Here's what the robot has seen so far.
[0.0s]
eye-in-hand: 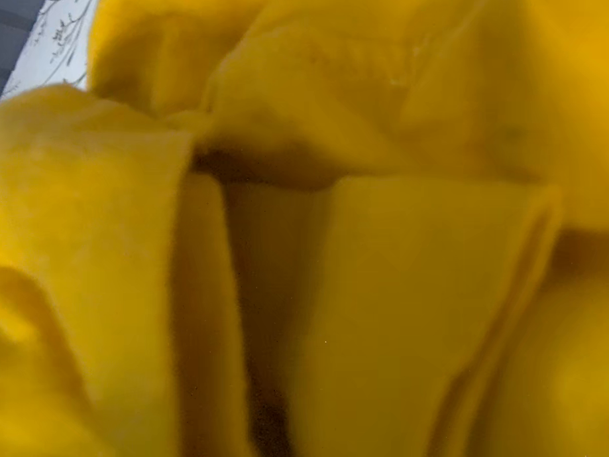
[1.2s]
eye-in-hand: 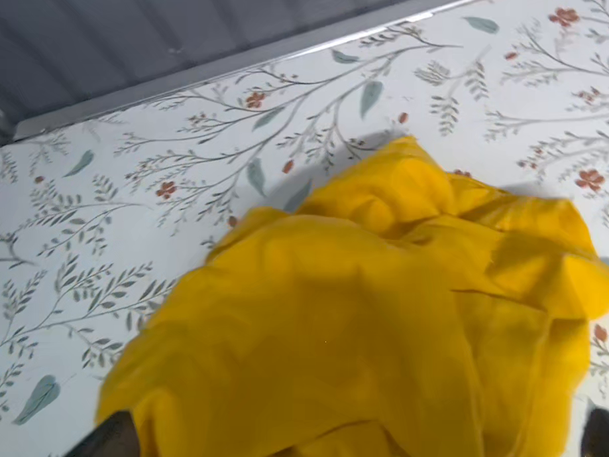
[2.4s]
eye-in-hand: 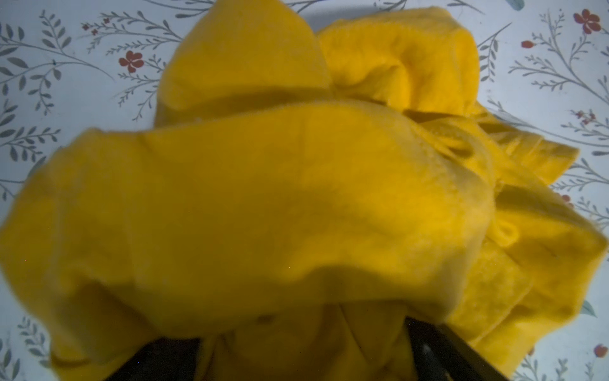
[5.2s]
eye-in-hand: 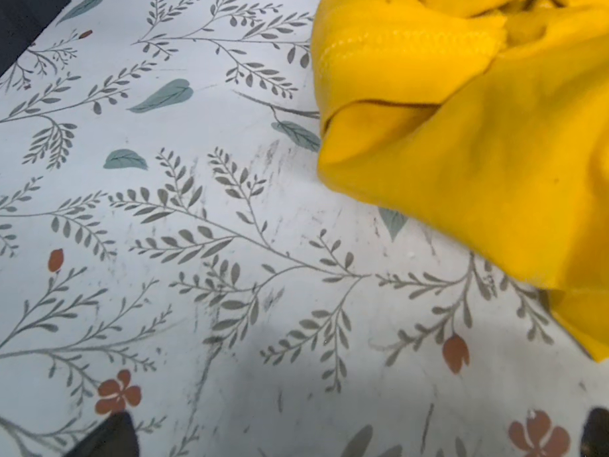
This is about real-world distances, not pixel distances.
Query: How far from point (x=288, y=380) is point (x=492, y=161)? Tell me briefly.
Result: Estimated: 8.9 centimetres.
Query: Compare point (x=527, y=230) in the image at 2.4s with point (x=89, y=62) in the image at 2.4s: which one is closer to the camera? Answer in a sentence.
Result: I'd say point (x=527, y=230) in the image at 2.4s.
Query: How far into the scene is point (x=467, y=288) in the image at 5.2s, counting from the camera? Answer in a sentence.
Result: It's 14.6 centimetres away.
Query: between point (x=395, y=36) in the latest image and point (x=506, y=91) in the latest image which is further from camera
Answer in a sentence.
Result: It would be point (x=395, y=36) in the latest image.
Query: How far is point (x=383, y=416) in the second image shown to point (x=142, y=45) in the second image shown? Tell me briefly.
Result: About 36.3 centimetres apart.
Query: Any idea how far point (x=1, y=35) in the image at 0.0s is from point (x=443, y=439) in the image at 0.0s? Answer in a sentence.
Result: My estimate is 41.5 centimetres.
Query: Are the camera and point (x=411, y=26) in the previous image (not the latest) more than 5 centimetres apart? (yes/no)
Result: yes
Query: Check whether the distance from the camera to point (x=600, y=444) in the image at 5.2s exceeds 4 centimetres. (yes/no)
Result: yes
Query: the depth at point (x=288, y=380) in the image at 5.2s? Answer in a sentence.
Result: That's 14.6 centimetres.
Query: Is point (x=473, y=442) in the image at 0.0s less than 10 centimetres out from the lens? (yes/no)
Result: yes
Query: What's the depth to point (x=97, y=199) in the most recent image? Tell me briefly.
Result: Approximately 20.3 centimetres.
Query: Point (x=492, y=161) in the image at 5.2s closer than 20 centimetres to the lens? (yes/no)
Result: yes
